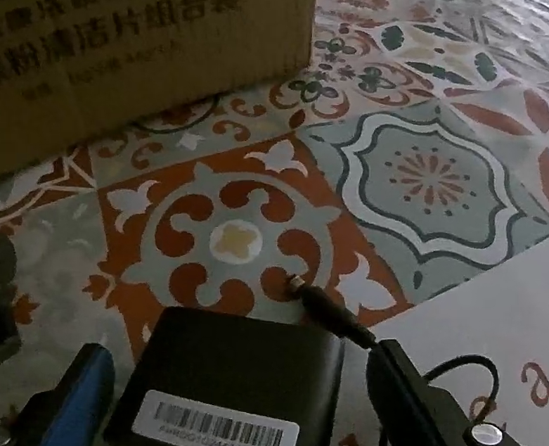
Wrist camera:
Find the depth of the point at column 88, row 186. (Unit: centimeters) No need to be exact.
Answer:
That's 18 centimetres.
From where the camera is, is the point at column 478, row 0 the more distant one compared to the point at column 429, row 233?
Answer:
yes
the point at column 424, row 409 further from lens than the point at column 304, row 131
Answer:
no
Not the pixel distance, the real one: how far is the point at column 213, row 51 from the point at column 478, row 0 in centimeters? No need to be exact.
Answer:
31 centimetres or so.
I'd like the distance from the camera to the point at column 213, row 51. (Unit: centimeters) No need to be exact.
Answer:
19 centimetres or so.
